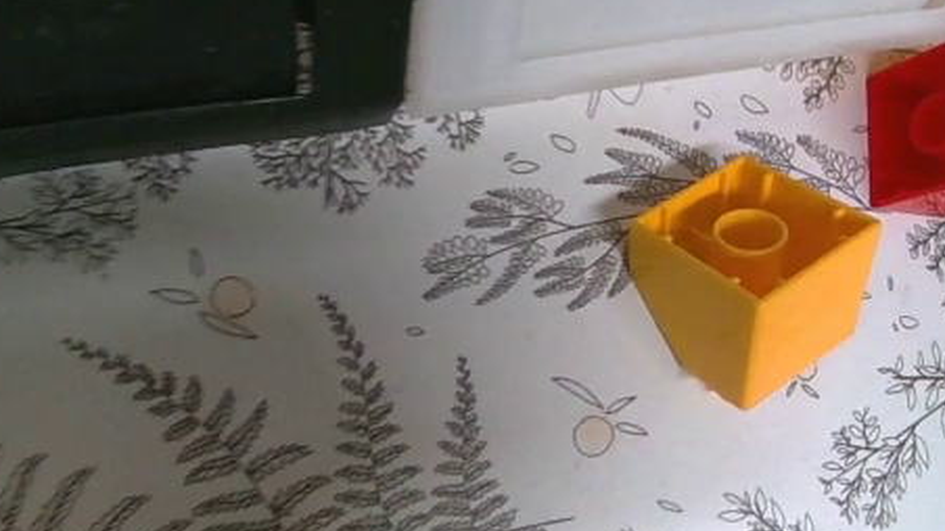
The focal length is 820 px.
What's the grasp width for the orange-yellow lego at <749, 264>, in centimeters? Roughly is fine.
4 cm

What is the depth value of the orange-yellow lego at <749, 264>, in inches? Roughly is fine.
6 in

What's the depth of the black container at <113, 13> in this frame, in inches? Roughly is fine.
4 in

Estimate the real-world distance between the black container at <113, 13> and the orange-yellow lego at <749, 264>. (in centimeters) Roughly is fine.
11 cm

